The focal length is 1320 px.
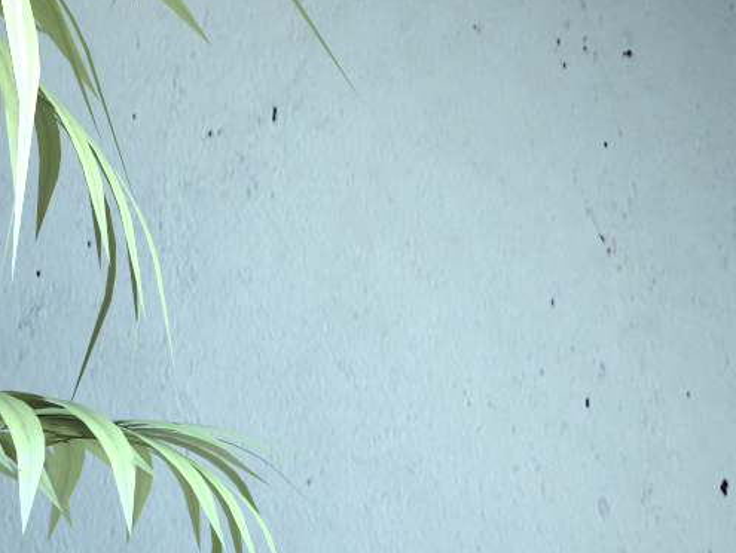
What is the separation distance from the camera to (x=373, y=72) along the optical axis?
1438mm

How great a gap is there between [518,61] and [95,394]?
580mm

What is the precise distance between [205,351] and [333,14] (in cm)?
39

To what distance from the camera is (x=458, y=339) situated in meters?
1.43

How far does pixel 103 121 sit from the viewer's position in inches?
56.7

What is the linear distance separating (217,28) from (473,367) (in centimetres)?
46

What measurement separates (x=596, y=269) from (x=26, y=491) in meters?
1.05

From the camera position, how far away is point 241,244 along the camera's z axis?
1.43 m

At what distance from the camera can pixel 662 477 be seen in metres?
1.42

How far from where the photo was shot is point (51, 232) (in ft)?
4.72

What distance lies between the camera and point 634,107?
4.70ft

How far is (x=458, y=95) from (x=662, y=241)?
275mm

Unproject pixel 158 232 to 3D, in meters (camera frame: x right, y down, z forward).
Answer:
(-0.22, -0.05, 1.44)

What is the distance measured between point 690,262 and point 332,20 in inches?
18.7

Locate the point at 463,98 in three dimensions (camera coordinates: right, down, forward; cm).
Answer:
(10, -19, 144)

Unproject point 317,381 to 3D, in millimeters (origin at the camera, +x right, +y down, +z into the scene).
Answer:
(-54, 112, 1429)

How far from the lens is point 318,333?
143 cm

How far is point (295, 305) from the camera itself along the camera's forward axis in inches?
56.4
